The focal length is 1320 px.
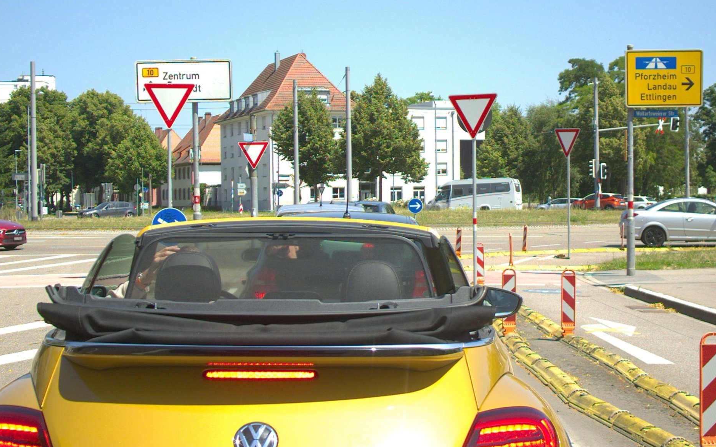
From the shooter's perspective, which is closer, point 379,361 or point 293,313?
point 379,361

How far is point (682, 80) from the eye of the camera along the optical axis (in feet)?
83.9

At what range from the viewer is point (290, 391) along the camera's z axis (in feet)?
11.5

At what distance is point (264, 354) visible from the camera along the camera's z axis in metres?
3.68

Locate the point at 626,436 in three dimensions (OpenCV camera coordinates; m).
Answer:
(1.75, 1.38, 8.62)

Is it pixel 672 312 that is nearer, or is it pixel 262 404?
pixel 262 404

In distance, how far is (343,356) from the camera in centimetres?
366

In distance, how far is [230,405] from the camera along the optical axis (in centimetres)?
346

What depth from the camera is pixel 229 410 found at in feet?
11.3

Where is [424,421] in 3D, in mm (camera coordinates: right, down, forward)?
(174, 517, 3473)

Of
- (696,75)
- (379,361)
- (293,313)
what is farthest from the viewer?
(696,75)

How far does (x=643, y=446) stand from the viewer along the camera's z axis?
8218 millimetres

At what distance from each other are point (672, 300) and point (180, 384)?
1674 cm

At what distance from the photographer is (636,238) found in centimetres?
3571

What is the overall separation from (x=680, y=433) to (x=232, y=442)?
6.01 metres

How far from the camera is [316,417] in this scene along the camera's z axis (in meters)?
3.47

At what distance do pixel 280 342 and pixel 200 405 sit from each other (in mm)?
366

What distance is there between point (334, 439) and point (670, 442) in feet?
16.1

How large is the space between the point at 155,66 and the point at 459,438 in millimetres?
22598

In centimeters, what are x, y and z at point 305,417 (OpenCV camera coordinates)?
(-14, 51, 345)

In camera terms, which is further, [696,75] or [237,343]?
[696,75]

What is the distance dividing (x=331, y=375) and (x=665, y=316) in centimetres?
1511

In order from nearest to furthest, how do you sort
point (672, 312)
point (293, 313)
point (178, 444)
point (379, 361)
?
1. point (178, 444)
2. point (379, 361)
3. point (293, 313)
4. point (672, 312)
